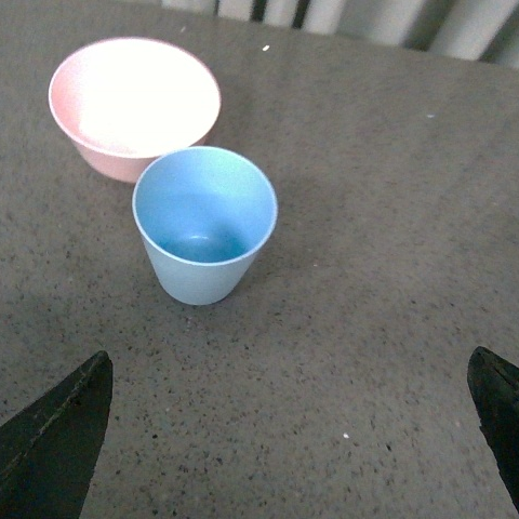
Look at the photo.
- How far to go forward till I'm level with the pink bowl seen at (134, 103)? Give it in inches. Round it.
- The pink bowl seen at (134, 103): 12 in.
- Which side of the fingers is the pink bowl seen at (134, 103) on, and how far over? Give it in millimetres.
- From here, 107 mm to the left.
